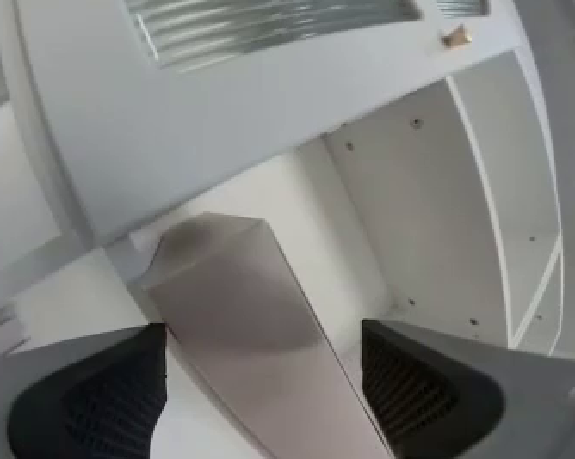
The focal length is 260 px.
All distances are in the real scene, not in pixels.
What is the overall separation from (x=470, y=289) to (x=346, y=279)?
0.211 m

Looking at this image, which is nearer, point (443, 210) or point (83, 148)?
point (83, 148)

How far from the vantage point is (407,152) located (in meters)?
0.312

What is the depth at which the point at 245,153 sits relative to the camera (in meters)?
0.127

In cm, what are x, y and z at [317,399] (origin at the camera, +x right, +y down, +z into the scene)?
(1.6, 9.2, 12.9)

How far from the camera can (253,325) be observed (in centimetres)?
11.2

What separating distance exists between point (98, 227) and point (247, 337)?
83mm

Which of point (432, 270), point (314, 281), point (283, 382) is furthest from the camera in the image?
point (314, 281)

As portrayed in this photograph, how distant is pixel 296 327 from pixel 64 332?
1.282 ft

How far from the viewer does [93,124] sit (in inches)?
3.80

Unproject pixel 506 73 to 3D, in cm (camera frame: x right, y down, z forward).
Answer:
(42.7, -28.7, 35.9)

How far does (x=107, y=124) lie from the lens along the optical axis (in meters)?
0.099

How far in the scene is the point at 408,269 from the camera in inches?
17.28

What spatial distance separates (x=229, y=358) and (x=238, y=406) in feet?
0.097

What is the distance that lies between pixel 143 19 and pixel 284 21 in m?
0.087

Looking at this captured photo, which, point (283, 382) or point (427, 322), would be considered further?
point (427, 322)

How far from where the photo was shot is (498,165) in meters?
0.480

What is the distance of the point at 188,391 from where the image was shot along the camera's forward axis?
383mm

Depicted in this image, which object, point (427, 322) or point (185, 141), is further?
point (427, 322)

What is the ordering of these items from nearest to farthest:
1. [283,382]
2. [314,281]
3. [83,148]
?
[83,148]
[283,382]
[314,281]

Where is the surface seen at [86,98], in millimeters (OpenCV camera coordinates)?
(-95, -60, 94)

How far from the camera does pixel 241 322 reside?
11.0 centimetres

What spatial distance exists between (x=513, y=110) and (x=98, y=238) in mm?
653
